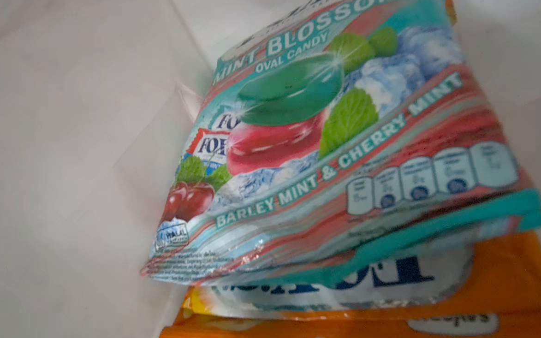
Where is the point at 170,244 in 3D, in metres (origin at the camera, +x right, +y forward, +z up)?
(-0.043, 0.127, -0.030)

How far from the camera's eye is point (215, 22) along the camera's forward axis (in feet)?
0.63

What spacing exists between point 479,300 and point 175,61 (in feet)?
0.55

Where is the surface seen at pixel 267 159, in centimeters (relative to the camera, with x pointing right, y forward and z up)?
(-0.2, 12.7, 0.3)

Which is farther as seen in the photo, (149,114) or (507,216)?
(149,114)

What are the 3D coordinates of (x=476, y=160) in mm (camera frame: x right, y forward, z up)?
(54, 86, 2)

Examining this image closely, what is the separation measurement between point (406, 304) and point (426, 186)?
39 millimetres

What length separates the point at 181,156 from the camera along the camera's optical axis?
0.510ft

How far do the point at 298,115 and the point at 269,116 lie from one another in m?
0.01

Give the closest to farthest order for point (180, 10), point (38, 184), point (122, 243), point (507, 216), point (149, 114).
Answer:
point (507, 216) → point (38, 184) → point (122, 243) → point (149, 114) → point (180, 10)

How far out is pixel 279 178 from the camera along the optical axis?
12.1 centimetres

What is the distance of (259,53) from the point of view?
164 millimetres

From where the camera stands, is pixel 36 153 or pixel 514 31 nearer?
pixel 36 153

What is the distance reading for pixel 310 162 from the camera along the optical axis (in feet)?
0.39

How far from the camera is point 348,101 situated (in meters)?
0.12

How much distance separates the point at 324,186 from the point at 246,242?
0.112ft

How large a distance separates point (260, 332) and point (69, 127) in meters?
0.10

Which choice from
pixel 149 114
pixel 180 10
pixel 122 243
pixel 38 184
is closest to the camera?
pixel 38 184

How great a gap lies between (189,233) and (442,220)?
8.8cm

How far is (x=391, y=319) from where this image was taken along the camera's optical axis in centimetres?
10.4

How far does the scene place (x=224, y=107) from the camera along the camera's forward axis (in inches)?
6.11

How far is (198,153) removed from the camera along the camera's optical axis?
0.484ft

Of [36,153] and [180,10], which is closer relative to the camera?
[36,153]
